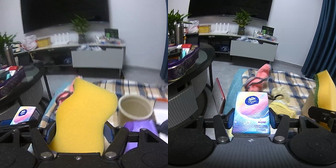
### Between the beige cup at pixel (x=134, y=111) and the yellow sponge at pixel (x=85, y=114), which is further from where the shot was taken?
Between the yellow sponge at pixel (x=85, y=114) and the beige cup at pixel (x=134, y=111), the more distant from the lens is the beige cup.

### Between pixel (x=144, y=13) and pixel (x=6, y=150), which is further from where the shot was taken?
Between pixel (x=6, y=150) and pixel (x=144, y=13), the more distant from the lens is pixel (x=144, y=13).

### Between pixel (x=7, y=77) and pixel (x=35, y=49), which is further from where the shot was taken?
Between pixel (x=35, y=49) and pixel (x=7, y=77), the more distant from the lens is pixel (x=35, y=49).

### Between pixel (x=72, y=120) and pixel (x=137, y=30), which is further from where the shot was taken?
Between pixel (x=137, y=30) and pixel (x=72, y=120), the more distant from the lens is pixel (x=137, y=30).

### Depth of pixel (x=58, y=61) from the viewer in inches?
The camera is separated from pixel (x=58, y=61) by 59.0 inches.

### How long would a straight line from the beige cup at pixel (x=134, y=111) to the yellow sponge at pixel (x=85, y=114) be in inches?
The beige cup at pixel (x=134, y=111) and the yellow sponge at pixel (x=85, y=114) sit about 8.0 inches from each other.

